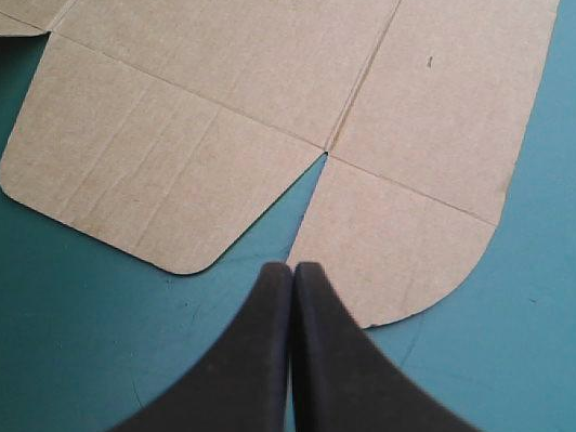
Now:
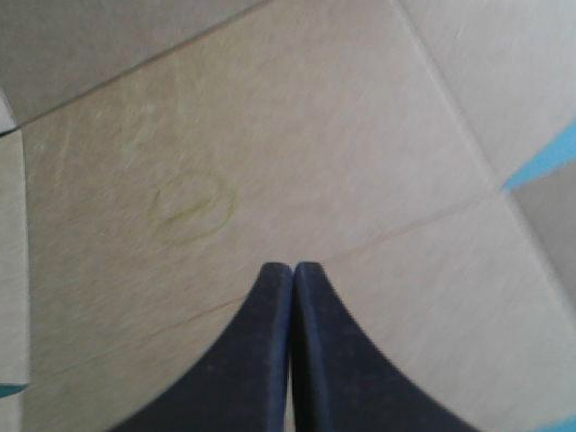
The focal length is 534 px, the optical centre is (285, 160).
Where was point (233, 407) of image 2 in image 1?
on the gripper
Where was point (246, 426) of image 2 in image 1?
on the gripper
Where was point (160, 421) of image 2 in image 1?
on the gripper
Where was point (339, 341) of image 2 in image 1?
on the gripper
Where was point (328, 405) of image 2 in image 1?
on the gripper
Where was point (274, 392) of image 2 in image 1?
on the gripper
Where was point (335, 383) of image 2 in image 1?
on the gripper
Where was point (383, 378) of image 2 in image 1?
on the gripper
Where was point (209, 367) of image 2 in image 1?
on the gripper
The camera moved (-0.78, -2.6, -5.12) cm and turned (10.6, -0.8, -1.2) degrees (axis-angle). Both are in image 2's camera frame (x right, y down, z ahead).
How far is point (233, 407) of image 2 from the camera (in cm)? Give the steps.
Match in image 1: it moves with the camera, so can't triangulate
Depth ≈ 6.7 cm
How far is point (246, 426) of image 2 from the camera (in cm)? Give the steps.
Match in image 1: it moves with the camera, so can't triangulate
Depth ≈ 6.2 cm
